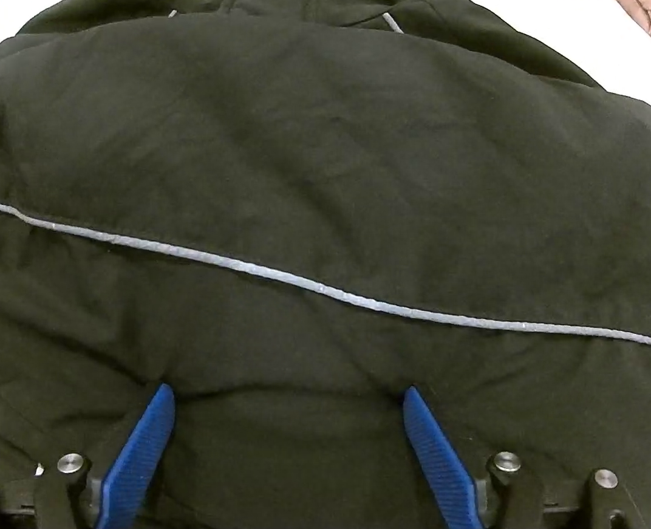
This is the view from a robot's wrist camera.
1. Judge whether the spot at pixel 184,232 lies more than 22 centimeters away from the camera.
no
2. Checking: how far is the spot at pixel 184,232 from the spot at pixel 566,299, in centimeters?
approximately 13.7 centimeters
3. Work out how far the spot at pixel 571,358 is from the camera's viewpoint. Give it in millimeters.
approximately 114 millimeters
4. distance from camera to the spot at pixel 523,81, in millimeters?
approximately 136 millimeters
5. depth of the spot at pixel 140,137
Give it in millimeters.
approximately 113 millimeters
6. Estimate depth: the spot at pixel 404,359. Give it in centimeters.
approximately 11.0 centimeters
